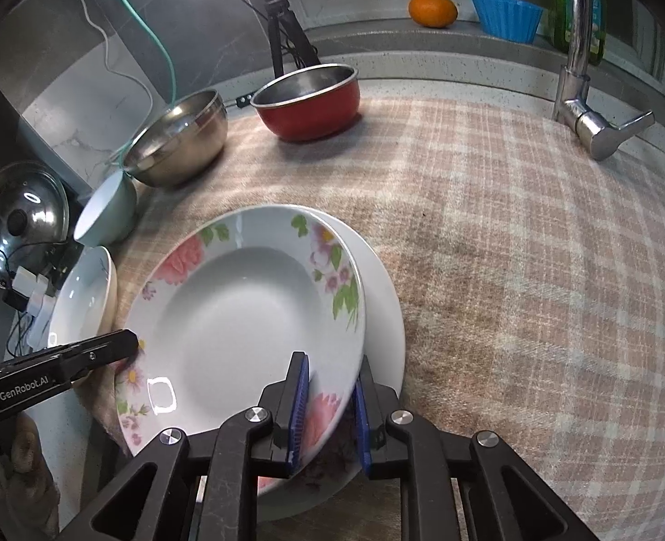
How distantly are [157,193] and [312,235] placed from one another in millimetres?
286

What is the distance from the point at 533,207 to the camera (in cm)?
16.8

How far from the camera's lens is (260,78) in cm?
43.6

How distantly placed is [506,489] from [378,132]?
0.902ft

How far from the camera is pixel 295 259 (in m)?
0.16

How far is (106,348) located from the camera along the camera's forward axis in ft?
0.43

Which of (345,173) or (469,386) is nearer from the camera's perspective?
(469,386)

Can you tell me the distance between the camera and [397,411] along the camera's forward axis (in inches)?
3.00

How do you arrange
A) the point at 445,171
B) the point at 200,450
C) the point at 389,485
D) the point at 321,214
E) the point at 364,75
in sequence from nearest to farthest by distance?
1. the point at 200,450
2. the point at 389,485
3. the point at 321,214
4. the point at 445,171
5. the point at 364,75

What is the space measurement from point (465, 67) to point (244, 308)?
0.43 meters

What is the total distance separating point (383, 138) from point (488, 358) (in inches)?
8.02

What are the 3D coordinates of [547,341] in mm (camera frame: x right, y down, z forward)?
(125, 39, 125)

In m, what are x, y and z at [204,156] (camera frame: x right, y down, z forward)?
(-0.139, -0.126, 0.269)

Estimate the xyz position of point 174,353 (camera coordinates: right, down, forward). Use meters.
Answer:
(-0.109, 0.056, 0.168)

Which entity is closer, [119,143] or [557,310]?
[557,310]

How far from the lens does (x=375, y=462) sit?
0.06 meters

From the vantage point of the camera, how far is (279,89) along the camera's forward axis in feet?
0.89

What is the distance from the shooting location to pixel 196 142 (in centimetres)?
24.7

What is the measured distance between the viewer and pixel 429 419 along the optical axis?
127 mm

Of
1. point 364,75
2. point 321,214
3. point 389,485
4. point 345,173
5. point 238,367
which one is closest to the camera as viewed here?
point 389,485

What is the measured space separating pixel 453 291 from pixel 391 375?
0.07 metres

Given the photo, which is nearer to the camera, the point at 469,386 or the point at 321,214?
the point at 469,386

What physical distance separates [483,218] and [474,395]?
117mm
